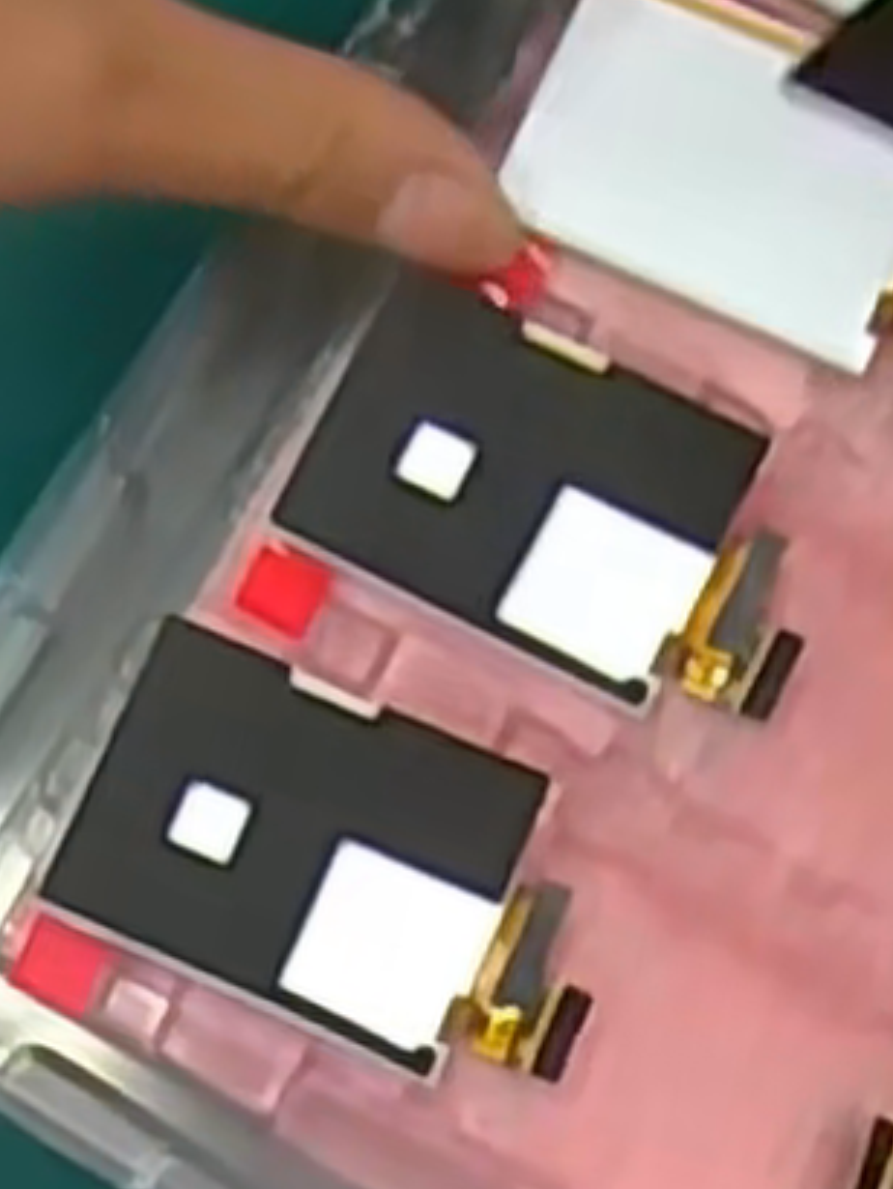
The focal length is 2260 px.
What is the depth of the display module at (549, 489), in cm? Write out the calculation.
Opposite edges: (335, 387), (709, 577)
True size ≈ 4.6 cm
Size in pixels = √((709 - 335)² + (577 - 387)²) = 419 px
Depth = focal length × true size / size in pixels = 2260 × 4.6 / 419 = 24.8 cm
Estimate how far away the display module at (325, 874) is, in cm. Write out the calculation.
Opposite edges: (99, 756), (496, 934)
True size ≈ 4.7 cm
Size in pixels = √((496 - 99)² + (934 - 756)²) = 435 px
Depth = focal length × true size / size in pixels = 2260 × 4.7 / 435 = 24.4 cm
